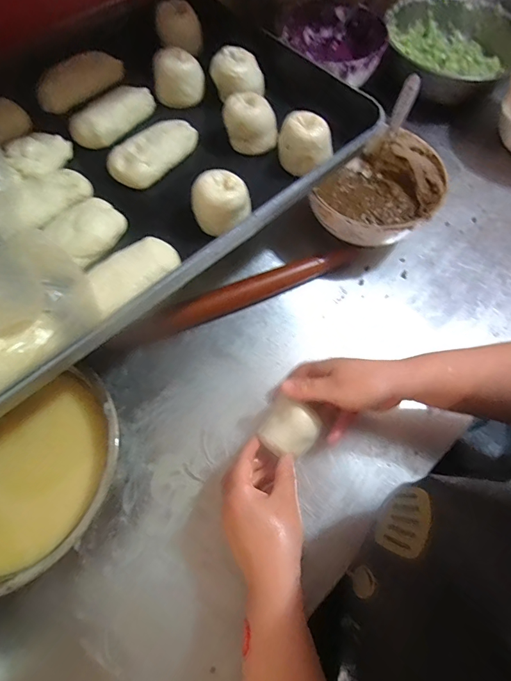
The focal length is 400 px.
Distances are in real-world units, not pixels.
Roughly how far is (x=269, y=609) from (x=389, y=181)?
1.761 feet

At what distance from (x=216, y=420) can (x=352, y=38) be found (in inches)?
27.11

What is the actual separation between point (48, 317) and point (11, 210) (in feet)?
0.462

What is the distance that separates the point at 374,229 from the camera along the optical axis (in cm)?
47.2

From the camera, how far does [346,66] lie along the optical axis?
61.1 centimetres

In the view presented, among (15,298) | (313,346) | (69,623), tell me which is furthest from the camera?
(313,346)

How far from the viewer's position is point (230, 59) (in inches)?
19.28

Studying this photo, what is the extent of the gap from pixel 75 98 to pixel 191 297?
28.8 cm

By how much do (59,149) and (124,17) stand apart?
28.6 centimetres

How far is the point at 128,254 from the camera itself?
38.6 centimetres

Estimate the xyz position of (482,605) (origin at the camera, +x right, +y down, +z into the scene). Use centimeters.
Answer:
(13.0, 15.2, 22.4)

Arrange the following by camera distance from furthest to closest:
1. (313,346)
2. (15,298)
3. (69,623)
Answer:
1. (313,346)
2. (69,623)
3. (15,298)

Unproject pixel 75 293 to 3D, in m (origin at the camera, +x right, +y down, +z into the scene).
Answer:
(-0.160, -0.041, 0.356)

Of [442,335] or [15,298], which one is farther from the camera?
[442,335]

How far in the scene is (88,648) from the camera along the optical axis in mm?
364

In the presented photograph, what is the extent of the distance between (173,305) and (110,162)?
0.176 meters

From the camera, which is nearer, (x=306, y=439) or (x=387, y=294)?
(x=306, y=439)

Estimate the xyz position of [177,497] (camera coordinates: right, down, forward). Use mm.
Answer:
(-82, 166, 417)

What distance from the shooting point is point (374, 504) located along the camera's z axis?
414 mm

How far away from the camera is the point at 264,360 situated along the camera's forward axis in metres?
0.490

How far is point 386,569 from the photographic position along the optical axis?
29.0 centimetres

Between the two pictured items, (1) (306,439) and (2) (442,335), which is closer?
(1) (306,439)

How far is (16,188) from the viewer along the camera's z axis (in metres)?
0.417
